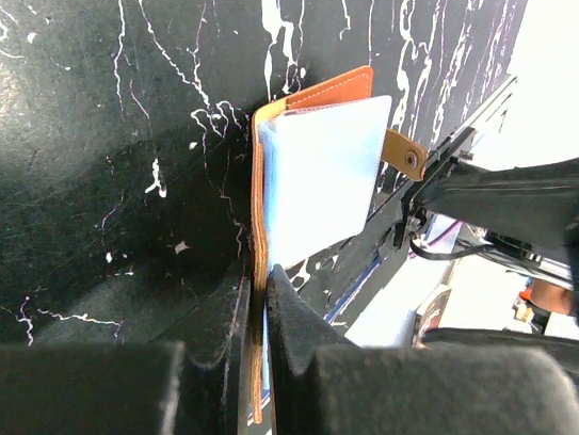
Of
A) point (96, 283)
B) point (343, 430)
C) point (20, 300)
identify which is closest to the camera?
point (343, 430)

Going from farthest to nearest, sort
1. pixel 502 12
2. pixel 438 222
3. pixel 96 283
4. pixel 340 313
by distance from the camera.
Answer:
pixel 438 222, pixel 502 12, pixel 340 313, pixel 96 283

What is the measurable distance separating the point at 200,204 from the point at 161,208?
0.069ft

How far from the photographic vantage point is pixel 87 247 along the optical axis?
0.132 metres

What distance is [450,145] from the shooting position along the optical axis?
48.5 centimetres

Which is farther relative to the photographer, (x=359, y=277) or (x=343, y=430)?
(x=359, y=277)

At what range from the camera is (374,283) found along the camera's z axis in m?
0.431

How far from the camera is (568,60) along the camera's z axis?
60.2cm

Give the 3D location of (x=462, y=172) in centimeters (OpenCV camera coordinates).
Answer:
(18.9, -5.0, 47.0)

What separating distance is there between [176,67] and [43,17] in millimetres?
45

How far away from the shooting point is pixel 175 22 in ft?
0.425

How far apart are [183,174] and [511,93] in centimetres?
65.8

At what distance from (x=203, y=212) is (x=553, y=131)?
0.677 metres

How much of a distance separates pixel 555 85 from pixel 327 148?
60.7 cm

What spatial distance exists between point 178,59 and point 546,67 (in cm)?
65.7

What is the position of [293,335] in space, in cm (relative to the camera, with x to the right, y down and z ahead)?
(0.1, 2.3, 8.3)

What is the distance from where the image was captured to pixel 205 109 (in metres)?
0.153

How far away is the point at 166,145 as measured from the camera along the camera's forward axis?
0.144m

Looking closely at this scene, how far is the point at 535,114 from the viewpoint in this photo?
669 millimetres

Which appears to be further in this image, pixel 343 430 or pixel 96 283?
pixel 96 283

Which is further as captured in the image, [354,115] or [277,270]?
[354,115]

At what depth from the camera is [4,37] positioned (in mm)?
92

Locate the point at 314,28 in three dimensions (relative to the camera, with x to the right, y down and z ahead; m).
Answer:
(0.011, -0.086, 0.191)
